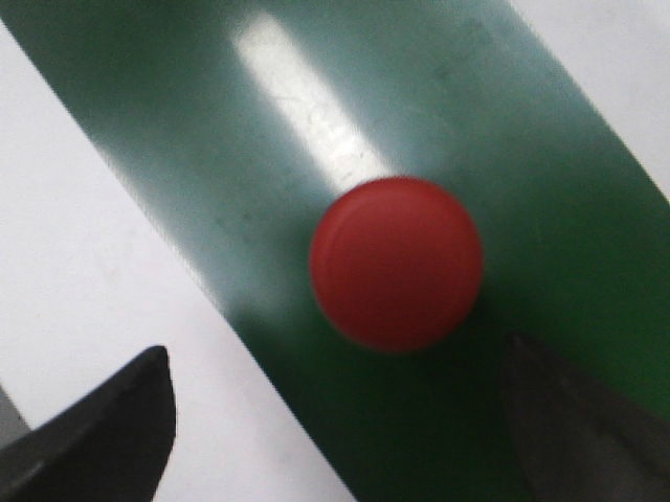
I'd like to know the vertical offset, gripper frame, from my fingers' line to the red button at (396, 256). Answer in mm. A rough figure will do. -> Up: 27 millimeters.
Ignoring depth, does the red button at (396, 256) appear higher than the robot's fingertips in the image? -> Yes.
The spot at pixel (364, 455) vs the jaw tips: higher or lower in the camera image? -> Lower.
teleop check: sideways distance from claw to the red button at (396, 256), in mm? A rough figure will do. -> Right: 11 millimeters.
